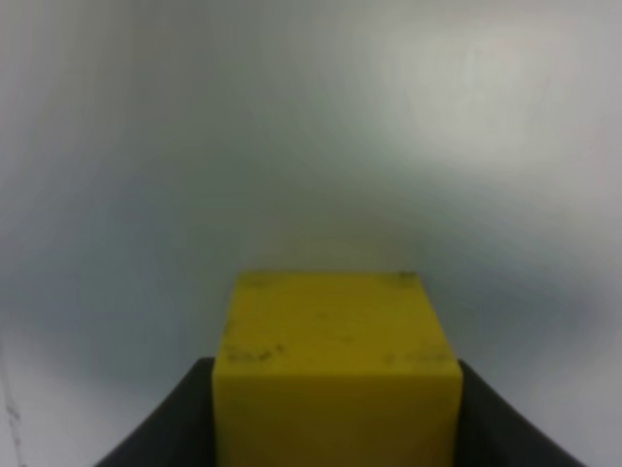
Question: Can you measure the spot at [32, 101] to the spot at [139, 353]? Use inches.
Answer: 2.4 in

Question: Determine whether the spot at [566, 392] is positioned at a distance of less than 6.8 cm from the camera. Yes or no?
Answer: no

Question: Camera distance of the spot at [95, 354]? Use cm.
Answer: 13.9 cm

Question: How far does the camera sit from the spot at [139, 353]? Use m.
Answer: 0.139 m

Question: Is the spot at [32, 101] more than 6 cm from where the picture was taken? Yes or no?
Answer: yes

